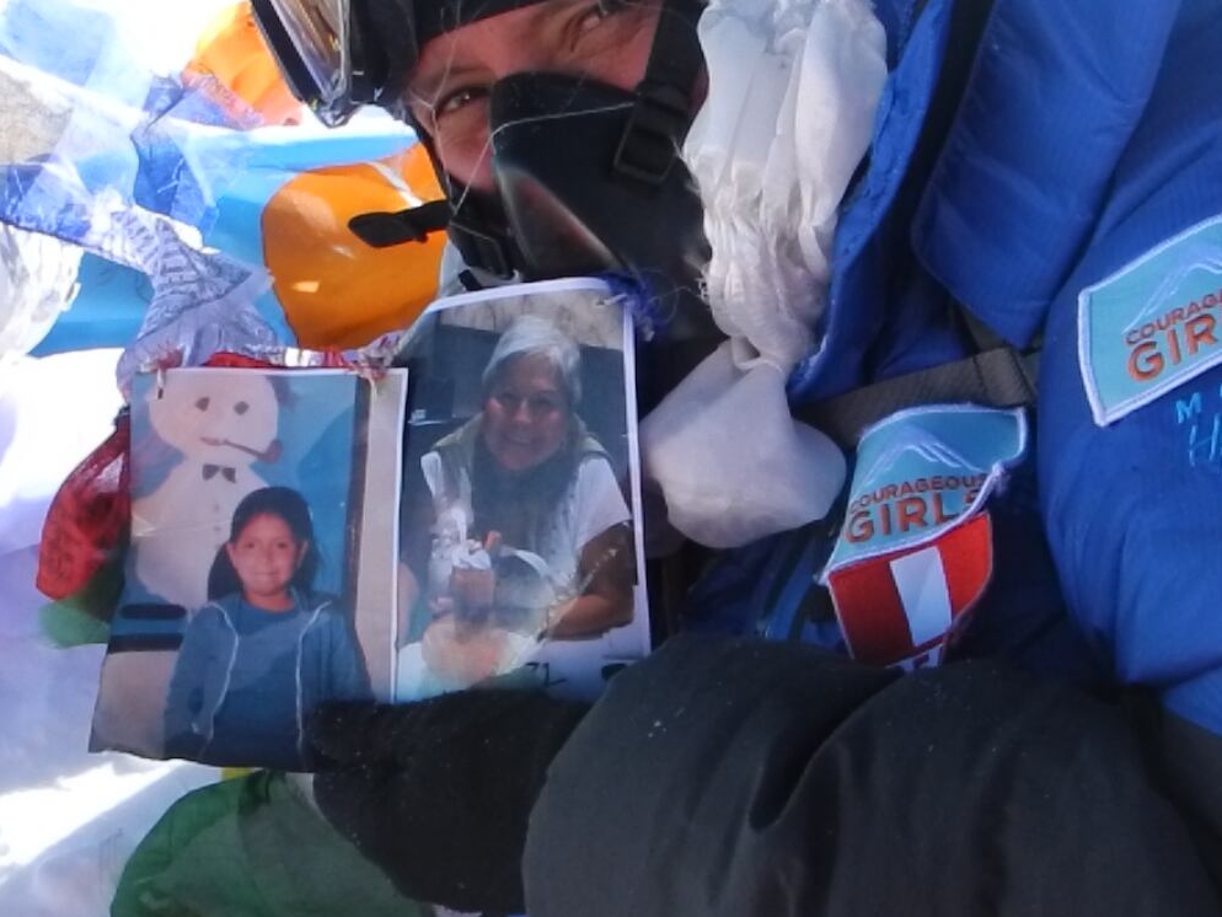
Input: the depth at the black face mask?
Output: 28.9 inches
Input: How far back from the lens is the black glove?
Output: 25.6 inches
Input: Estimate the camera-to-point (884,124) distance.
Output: 23.9 inches
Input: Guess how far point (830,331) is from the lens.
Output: 25.6 inches
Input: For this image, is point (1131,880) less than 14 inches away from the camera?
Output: no
